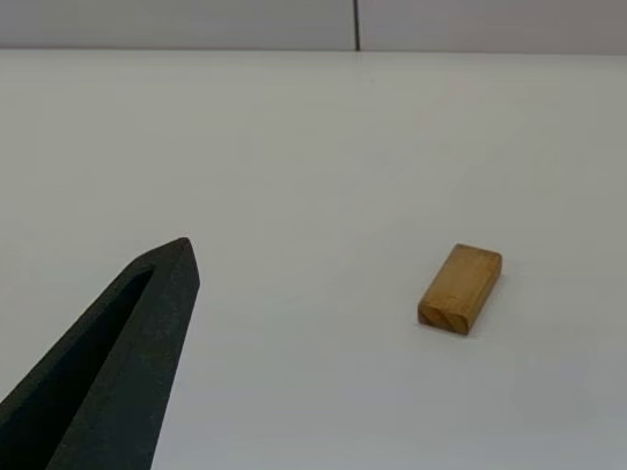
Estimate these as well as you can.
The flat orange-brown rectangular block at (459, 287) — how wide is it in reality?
Roughly 3.0 cm

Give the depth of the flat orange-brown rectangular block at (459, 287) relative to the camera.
Roughly 37.7 cm

